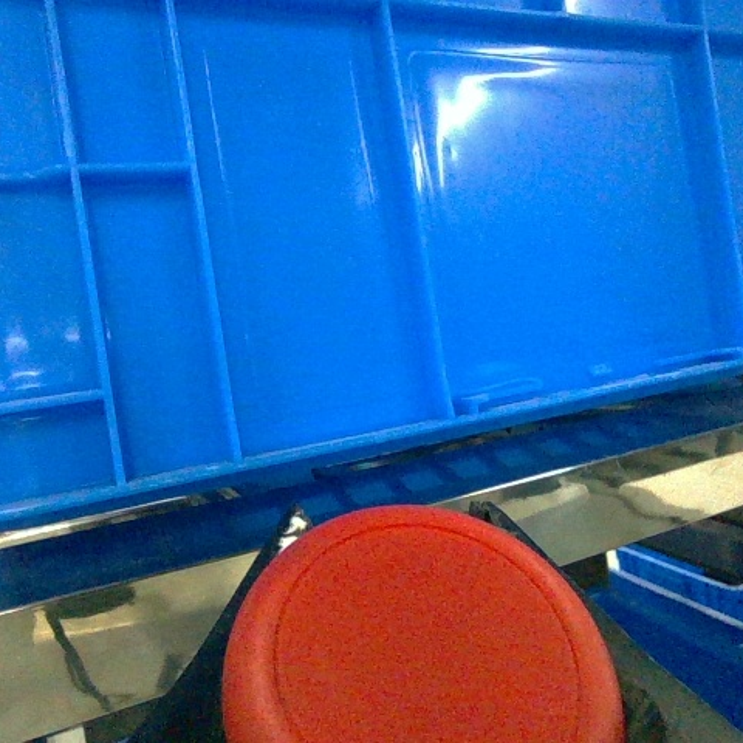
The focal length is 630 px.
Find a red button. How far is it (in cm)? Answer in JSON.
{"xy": [407, 626], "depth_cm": 6.7}
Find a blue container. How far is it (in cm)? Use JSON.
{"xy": [410, 169], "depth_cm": 15.3}
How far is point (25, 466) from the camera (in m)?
0.123
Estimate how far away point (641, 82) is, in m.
0.188
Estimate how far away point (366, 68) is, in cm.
15.8
